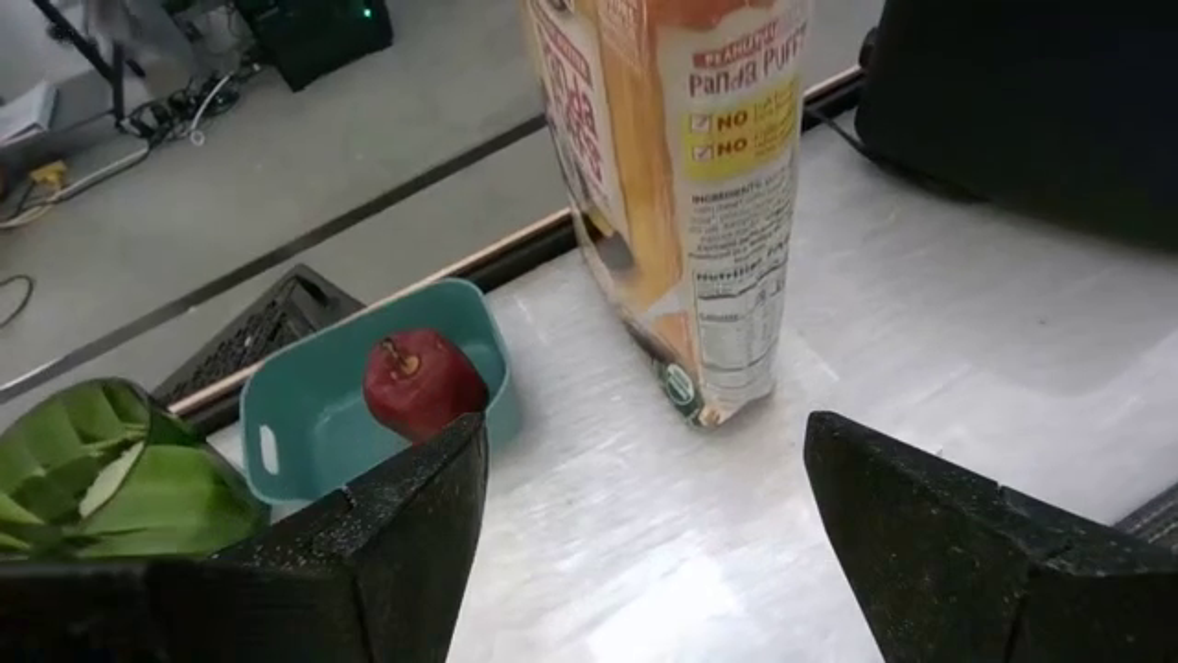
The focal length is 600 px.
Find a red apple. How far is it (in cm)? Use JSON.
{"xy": [424, 383], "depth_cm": 31.2}
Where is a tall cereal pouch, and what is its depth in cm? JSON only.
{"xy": [669, 72], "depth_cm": 15.7}
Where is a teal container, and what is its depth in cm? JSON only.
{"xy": [317, 441], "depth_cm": 39.0}
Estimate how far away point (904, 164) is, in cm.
42.0
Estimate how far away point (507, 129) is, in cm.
187.6
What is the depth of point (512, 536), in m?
0.347
